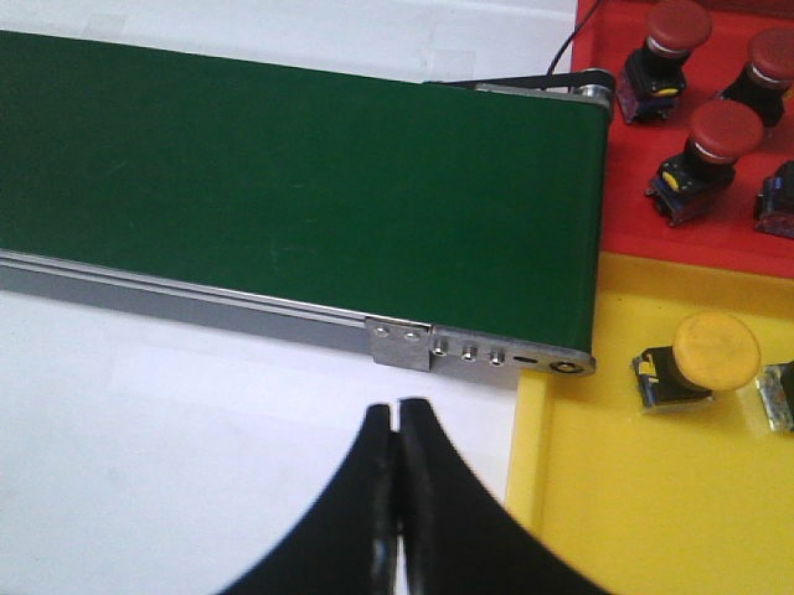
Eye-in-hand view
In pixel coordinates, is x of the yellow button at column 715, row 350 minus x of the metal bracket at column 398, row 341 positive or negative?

Positive.

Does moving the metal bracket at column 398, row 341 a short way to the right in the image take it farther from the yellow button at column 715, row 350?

No.

